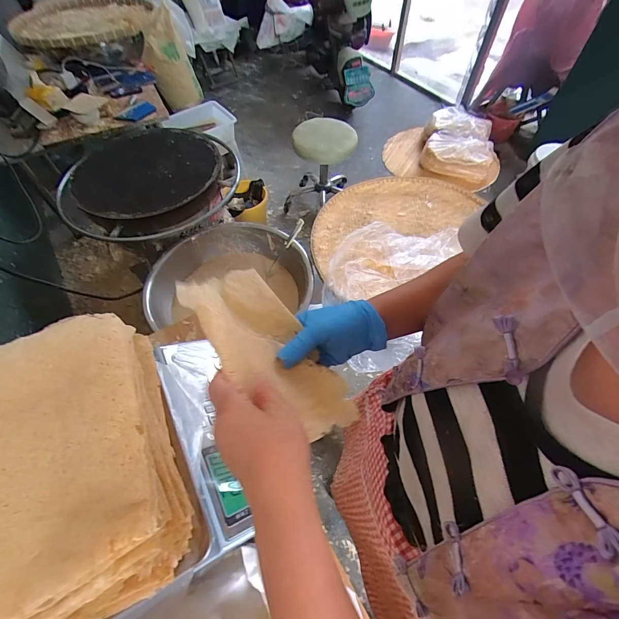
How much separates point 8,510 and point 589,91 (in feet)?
7.962

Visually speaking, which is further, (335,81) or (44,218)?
(335,81)

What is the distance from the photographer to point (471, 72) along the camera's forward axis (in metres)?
2.043

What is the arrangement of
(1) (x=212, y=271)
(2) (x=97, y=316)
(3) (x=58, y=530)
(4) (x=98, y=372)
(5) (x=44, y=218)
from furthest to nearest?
(5) (x=44, y=218) → (1) (x=212, y=271) → (2) (x=97, y=316) → (4) (x=98, y=372) → (3) (x=58, y=530)

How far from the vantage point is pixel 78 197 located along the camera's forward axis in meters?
1.206

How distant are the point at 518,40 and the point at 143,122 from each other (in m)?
2.096

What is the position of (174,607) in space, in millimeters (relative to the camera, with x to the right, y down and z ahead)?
(-173, 382, 410)

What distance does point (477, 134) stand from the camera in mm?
1414

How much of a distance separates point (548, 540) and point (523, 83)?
2.498 metres

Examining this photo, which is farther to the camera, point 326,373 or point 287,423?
point 326,373

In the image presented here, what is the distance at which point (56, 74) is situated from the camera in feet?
6.136

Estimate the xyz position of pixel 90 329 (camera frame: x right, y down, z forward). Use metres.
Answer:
(-0.265, 0.024, 0.387)

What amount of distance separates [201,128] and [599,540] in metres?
2.170

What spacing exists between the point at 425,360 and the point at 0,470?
42.1cm

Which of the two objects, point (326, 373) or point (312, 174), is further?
point (312, 174)

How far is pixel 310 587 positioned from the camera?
0.181 m

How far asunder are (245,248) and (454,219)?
35.08 inches

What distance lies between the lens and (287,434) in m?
0.229

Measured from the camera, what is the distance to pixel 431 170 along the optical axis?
143.5 cm

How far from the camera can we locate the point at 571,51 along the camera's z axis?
1.687m

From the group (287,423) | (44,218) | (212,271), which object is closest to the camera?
(287,423)

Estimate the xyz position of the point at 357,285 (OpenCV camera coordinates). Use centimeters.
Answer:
(16.6, -8.4, 111.8)

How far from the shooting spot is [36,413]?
34.3cm
